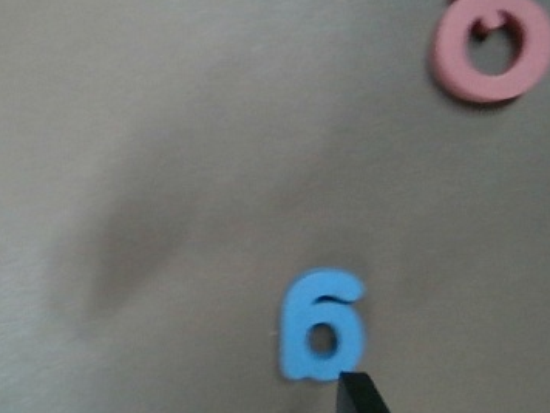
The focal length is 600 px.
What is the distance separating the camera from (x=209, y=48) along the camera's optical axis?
7.16 inches

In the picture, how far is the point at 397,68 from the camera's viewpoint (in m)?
0.186

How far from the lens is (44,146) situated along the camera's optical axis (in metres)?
0.181

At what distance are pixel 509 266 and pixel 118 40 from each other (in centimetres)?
13.9

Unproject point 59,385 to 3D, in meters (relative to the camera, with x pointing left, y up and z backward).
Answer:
(0.069, -0.058, -0.188)

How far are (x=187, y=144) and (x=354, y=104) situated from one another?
0.053 meters

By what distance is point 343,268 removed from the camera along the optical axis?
0.191m

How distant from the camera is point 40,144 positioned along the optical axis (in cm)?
18.1

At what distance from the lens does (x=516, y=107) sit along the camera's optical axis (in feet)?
0.623

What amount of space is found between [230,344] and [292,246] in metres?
0.036

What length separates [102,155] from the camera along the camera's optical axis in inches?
7.19

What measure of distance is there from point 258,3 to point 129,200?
7.3 centimetres

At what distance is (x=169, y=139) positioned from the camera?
18.4 centimetres

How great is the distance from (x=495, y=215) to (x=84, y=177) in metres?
0.128

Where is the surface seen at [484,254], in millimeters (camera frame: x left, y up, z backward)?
(-63, -14, -194)

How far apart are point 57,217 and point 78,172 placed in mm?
16

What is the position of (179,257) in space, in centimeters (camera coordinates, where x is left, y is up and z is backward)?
(3.0, -1.6, -18.7)

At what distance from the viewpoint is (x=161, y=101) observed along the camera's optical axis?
182 mm
